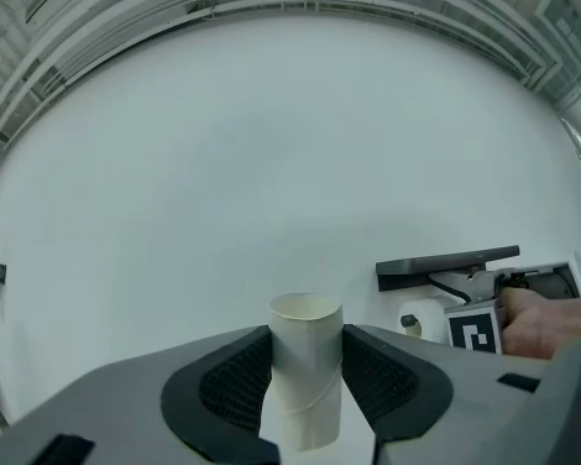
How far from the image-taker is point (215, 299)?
0.987ft

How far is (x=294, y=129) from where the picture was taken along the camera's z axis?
39.4cm

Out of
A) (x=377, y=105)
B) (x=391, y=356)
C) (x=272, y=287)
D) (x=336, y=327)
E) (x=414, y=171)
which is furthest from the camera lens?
(x=377, y=105)

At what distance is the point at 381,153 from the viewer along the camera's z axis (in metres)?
0.370

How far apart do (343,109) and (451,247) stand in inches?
16.36

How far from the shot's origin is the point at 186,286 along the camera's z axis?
31.0 cm

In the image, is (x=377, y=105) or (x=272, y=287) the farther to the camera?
(x=377, y=105)

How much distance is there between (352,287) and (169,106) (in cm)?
69.2

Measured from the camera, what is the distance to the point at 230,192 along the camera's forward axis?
35.4 cm

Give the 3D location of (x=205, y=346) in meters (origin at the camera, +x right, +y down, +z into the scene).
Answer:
(-0.040, 0.053, 0.076)

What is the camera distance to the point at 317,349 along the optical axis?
9.3cm

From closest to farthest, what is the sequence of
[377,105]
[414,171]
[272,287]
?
1. [272,287]
2. [414,171]
3. [377,105]

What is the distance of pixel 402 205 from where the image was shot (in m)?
0.335

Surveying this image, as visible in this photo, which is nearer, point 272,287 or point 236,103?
point 272,287

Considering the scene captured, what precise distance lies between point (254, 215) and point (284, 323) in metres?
0.264

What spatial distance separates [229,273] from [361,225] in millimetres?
251

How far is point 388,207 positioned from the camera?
33.5cm

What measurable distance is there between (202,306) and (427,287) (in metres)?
0.409

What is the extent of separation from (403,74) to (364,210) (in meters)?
0.611

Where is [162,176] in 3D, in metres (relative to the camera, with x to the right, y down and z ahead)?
(-0.294, -0.129, 0.379)

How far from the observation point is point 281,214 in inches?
13.25

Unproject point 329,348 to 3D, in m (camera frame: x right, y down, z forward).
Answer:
(0.021, 0.066, 0.094)

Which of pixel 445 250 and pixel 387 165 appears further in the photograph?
pixel 387 165
